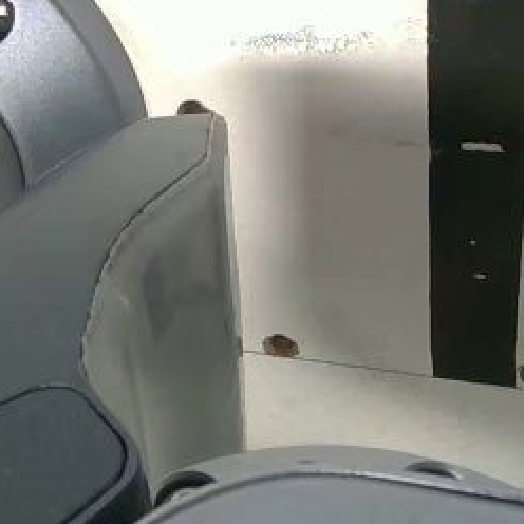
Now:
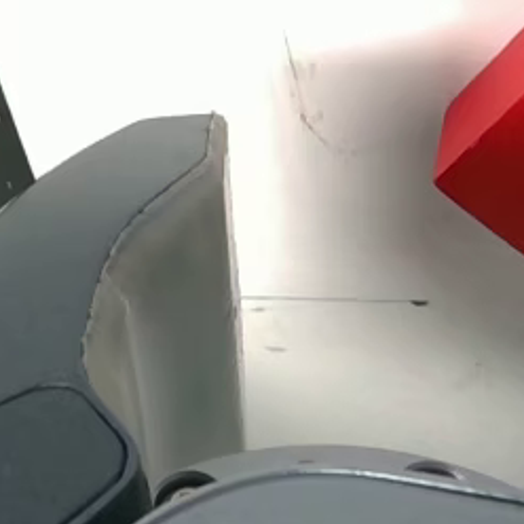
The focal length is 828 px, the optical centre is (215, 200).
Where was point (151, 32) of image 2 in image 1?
out of view
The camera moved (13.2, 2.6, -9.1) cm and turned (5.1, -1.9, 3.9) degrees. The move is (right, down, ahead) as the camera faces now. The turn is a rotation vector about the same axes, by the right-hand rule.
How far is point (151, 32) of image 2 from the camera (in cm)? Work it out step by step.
Match in image 1: out of view, so can't triangulate
Depth by eye: about 22.7 cm
